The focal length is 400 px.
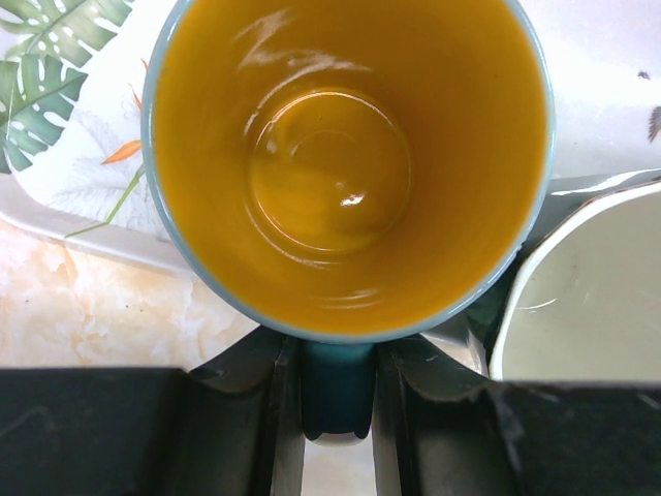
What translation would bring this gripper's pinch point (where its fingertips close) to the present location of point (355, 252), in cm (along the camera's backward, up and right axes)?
(-0.1, 1.8, 0.6)

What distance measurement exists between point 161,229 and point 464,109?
169 mm

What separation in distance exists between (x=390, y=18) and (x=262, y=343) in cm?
8.8

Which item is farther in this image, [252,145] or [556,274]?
[556,274]

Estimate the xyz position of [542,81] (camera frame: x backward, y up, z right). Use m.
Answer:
(-0.084, 0.035, 0.044)

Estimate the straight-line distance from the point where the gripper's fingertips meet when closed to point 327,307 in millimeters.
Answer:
46

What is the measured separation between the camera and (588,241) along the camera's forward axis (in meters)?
0.192

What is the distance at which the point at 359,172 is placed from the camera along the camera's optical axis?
0.494 feet

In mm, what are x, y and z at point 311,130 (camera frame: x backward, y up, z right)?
(-148, 43, -9)

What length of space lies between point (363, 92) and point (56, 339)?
0.225 meters

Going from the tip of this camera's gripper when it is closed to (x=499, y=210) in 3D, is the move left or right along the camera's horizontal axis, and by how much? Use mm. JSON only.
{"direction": "right", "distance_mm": 38}

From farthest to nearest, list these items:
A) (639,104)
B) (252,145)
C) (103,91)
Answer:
1. (103,91)
2. (639,104)
3. (252,145)

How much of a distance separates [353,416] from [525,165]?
78mm

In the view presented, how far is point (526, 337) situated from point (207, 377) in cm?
17.8

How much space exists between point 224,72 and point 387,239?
0.250 ft

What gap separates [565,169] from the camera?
18.9 cm

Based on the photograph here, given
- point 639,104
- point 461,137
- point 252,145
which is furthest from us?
point 639,104

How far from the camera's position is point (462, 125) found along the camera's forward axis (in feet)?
0.368

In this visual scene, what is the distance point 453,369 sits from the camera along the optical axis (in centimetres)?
7.8

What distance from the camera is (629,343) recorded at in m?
0.197

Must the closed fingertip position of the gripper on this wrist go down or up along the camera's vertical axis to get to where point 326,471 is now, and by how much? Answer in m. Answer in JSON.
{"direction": "down", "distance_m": 0.107}

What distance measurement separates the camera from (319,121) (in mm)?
147

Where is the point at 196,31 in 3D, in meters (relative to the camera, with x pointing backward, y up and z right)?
(-0.090, 0.049, -0.031)

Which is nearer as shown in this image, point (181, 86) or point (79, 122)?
point (181, 86)

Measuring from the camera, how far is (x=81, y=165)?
0.217 m

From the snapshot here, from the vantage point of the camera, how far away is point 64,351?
0.772 feet

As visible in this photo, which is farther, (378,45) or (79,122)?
(79,122)
